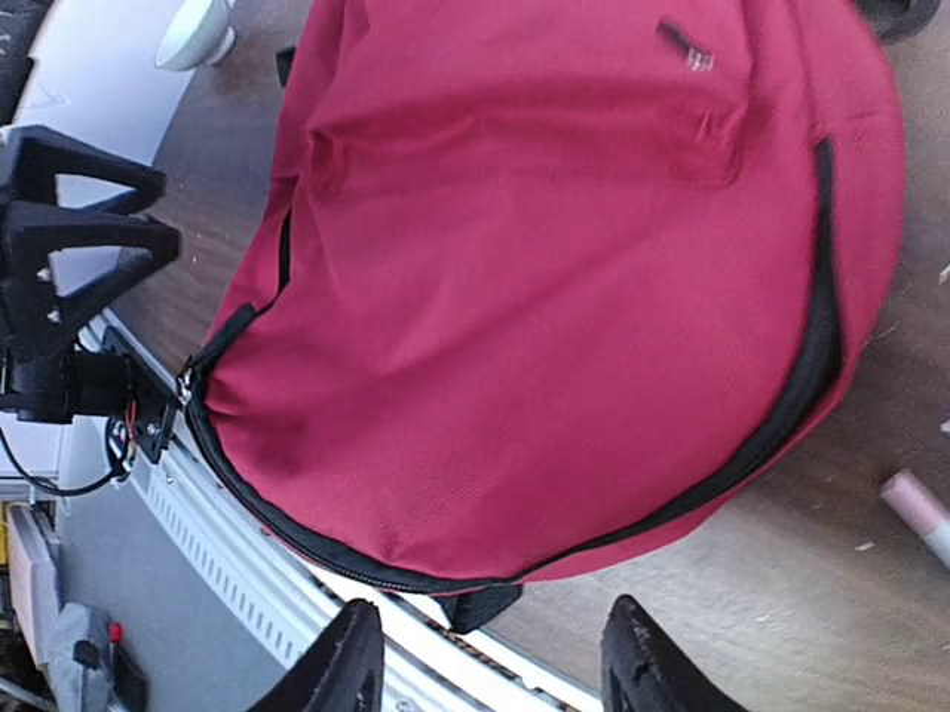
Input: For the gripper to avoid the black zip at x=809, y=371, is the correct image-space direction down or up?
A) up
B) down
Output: B
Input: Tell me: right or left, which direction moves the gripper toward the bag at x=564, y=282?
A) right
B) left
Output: A
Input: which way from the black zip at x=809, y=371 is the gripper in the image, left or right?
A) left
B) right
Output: A
